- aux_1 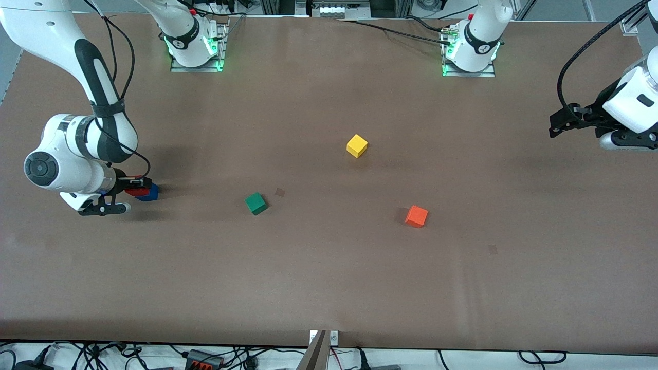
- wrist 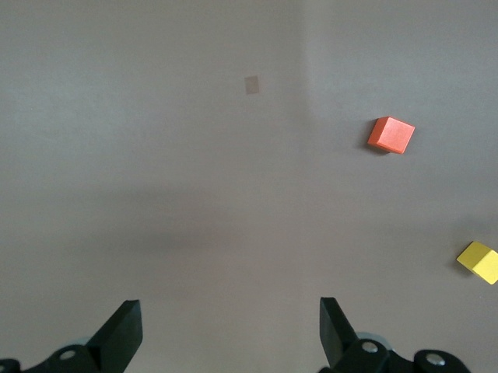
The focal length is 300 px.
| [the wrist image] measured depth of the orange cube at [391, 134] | 0.498 meters |
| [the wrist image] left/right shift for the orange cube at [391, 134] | 0.241 meters to the right |
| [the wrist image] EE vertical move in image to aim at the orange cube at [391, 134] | up |
